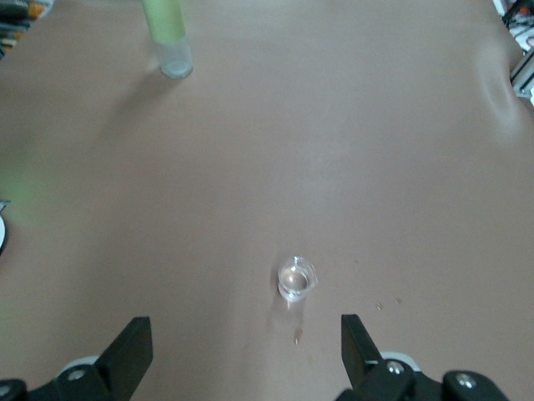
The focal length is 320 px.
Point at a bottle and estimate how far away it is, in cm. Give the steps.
Position in the image: (162, 12)
Edges: (154, 41), (185, 33)
Span in pixels = sqrt((185 - 154)**2 + (41 - 33)**2) = 32 px
True span ~ 6.5 cm
Distance = focal length * true span / span in pixels = 320 * 6.5 / 32 = 65.0 cm
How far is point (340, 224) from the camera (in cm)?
54.3
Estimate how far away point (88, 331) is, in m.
0.45
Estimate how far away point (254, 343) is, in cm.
44.8
